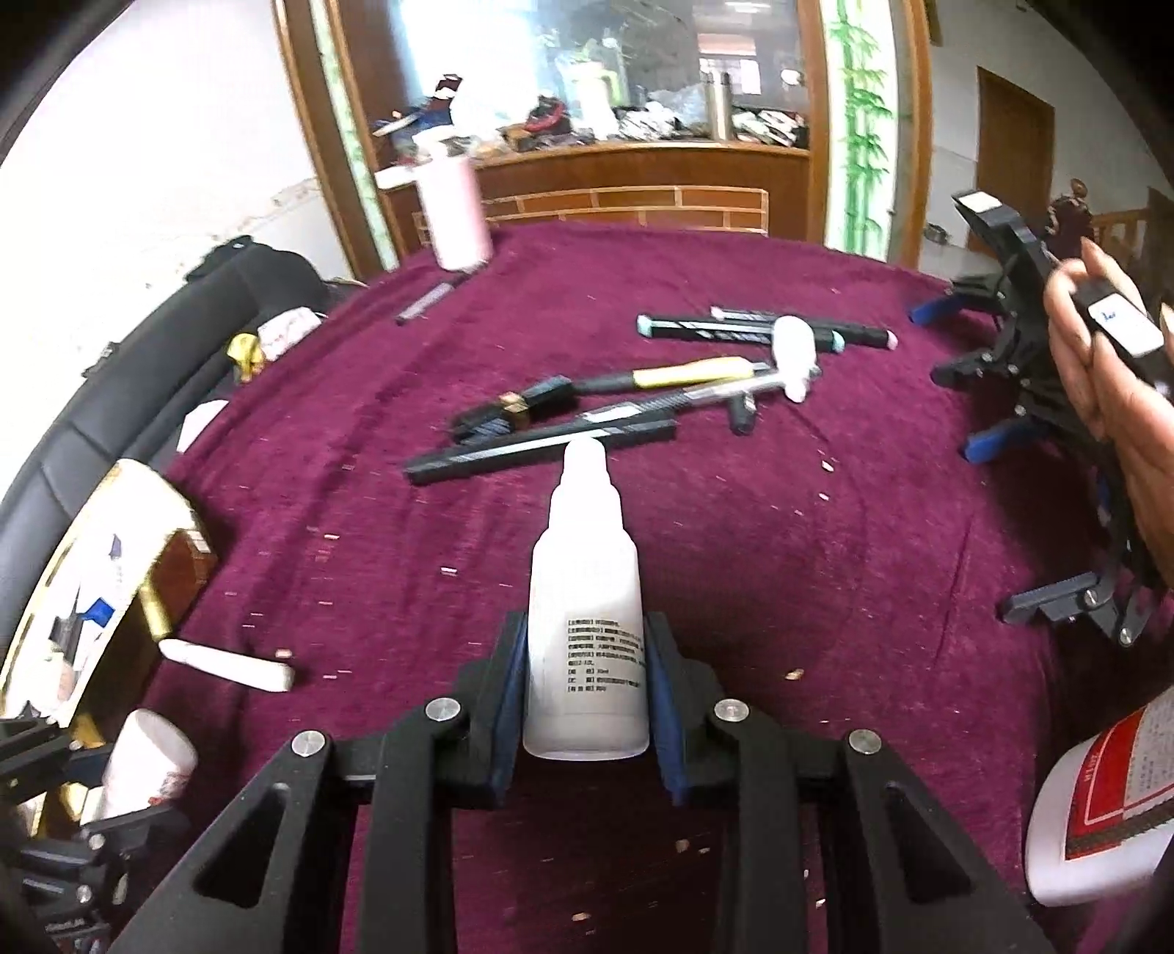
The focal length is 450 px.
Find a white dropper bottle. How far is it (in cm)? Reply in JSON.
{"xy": [585, 693], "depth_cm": 9.3}
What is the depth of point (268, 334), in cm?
88.4
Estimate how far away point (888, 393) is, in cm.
24.0
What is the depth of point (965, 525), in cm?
17.0
